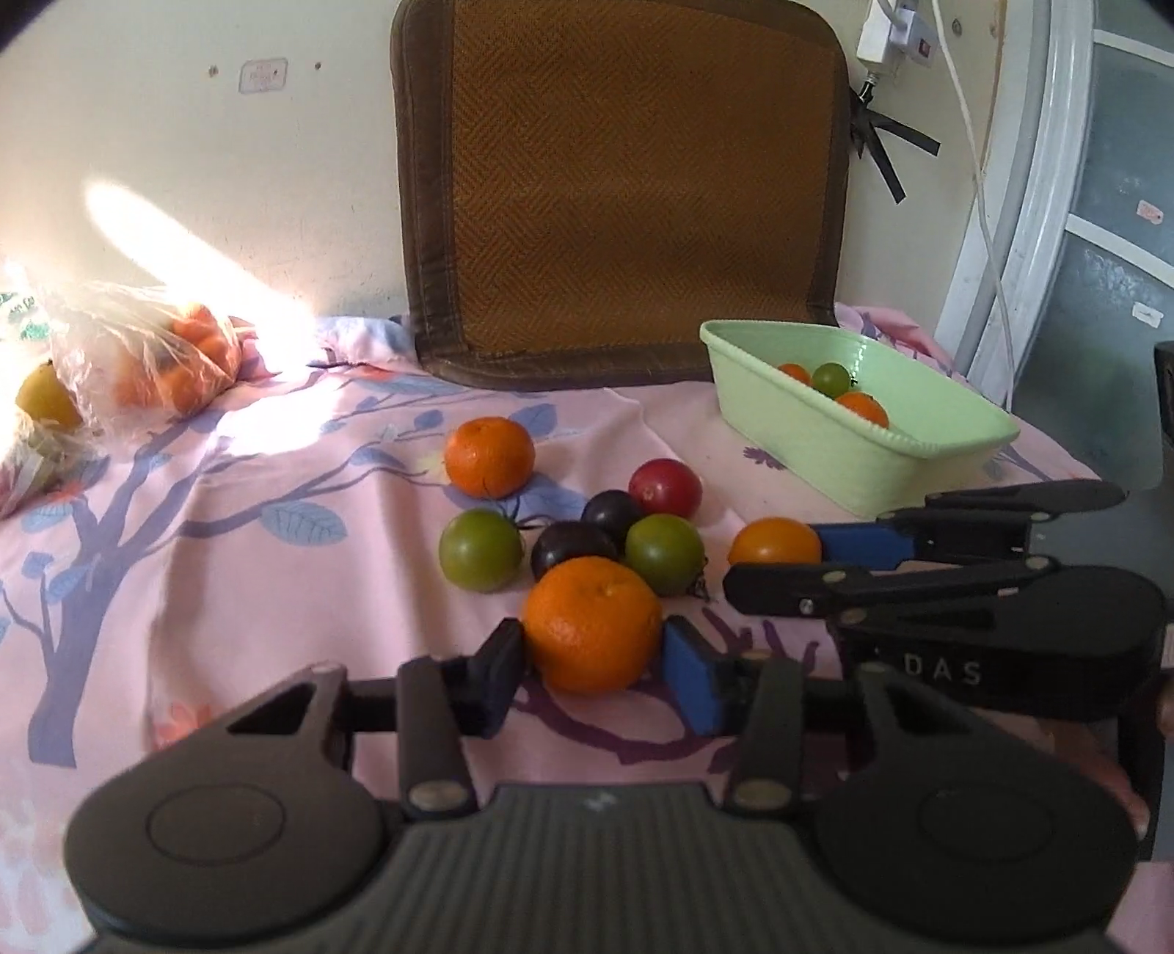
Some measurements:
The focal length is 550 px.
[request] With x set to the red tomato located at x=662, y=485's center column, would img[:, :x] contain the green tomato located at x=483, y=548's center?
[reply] yes
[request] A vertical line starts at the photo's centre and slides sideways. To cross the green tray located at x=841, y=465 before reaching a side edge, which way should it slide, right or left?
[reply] right
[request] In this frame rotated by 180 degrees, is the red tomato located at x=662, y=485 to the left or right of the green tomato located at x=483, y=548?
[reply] left
